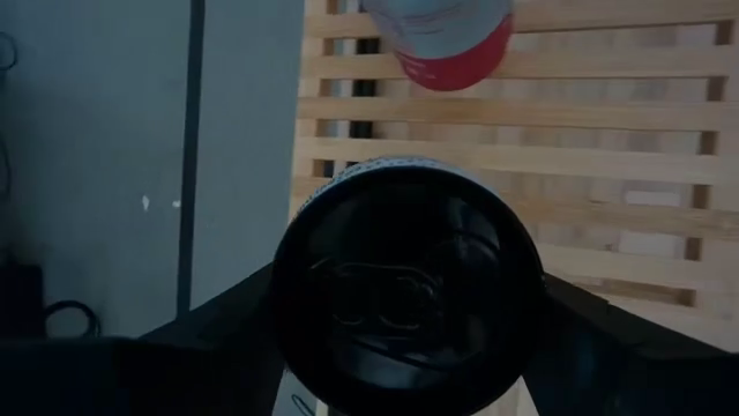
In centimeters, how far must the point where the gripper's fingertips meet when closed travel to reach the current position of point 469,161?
13.0

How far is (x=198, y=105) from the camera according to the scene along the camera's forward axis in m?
1.502

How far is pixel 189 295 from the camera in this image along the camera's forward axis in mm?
1538

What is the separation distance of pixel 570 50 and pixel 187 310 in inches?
66.02

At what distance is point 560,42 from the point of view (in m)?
0.205

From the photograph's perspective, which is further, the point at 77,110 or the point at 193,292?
the point at 77,110

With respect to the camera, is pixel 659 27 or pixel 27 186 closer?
pixel 659 27

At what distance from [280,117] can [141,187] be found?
73.6 cm

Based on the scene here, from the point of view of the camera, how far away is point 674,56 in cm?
18.9

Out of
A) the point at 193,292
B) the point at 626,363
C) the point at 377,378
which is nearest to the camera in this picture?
the point at 626,363

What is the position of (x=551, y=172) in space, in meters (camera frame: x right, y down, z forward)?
(0.100, -0.022, 0.207)

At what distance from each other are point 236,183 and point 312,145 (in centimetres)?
129.6

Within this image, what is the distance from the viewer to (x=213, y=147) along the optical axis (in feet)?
4.861

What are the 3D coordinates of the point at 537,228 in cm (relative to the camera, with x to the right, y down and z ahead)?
(9.4, 0.9, 21.1)

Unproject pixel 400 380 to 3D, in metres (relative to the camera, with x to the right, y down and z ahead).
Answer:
(0.006, 0.038, 0.084)

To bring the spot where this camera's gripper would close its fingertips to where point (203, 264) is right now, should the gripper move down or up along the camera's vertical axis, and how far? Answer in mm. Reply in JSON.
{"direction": "down", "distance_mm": 193}

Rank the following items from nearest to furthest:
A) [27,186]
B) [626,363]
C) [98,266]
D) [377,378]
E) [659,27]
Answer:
[626,363], [377,378], [659,27], [98,266], [27,186]

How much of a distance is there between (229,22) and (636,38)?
1.574 meters

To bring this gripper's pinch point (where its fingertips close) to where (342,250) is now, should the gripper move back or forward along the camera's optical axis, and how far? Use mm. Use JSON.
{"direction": "back", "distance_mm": 26}

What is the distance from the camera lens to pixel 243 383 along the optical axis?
0.212 ft

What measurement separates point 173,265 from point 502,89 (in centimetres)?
164.9

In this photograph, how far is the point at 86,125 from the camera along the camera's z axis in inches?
67.03

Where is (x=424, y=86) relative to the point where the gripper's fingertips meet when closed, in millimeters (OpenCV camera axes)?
(20, -91, 103)

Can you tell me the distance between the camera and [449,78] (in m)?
0.193

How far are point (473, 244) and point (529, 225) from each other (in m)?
0.147

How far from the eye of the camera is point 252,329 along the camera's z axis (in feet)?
0.223
